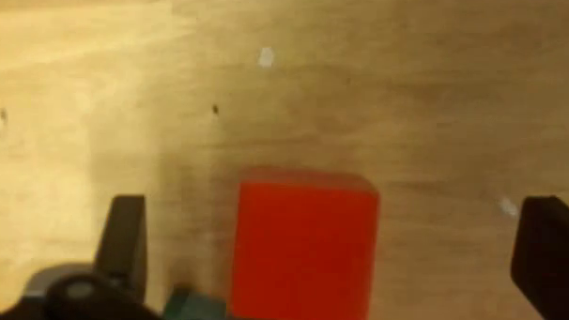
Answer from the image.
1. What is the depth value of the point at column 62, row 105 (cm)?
20.5 cm
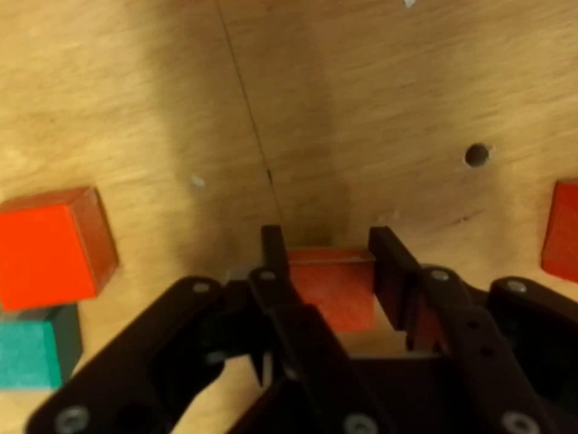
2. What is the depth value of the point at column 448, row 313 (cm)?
10.4 cm
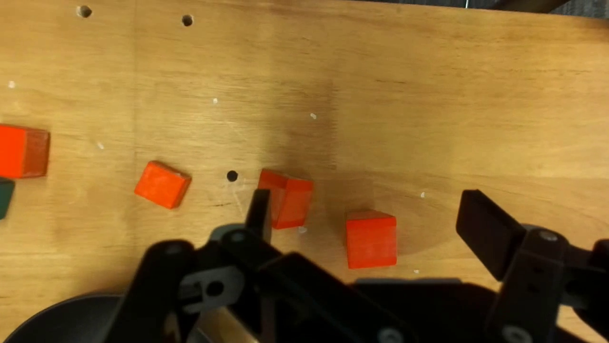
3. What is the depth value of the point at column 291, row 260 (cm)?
9.5 cm
